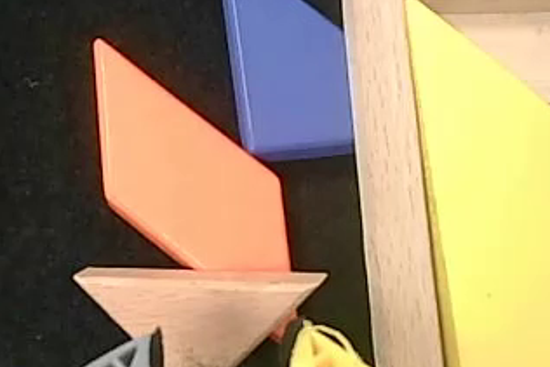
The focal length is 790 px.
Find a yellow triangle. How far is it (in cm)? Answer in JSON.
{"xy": [547, 228], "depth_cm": 15.1}
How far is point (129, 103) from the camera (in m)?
0.16
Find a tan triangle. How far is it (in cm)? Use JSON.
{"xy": [211, 315], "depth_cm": 14.6}
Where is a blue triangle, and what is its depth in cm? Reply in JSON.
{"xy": [284, 46], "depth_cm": 16.6}
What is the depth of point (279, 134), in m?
0.16
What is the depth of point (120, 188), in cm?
15.7
